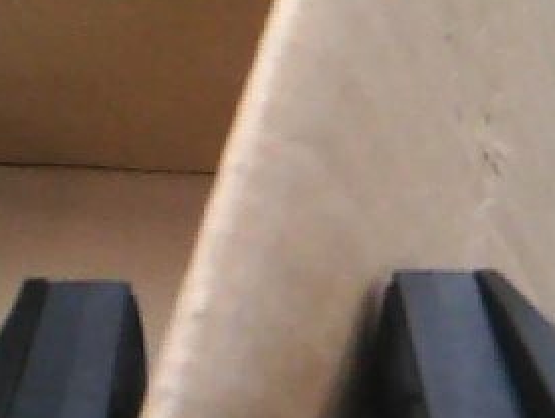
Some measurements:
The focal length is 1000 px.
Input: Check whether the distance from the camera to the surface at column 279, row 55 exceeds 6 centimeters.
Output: yep
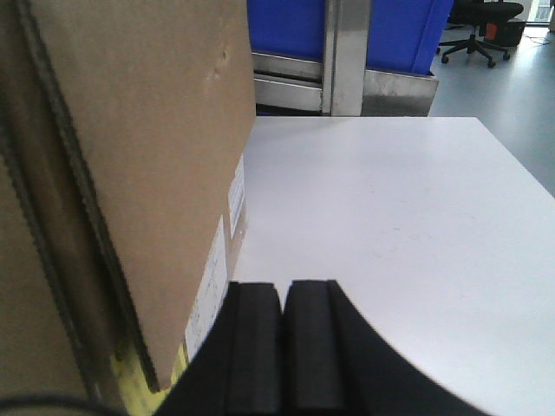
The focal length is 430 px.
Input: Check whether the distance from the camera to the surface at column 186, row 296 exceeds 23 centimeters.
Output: nope
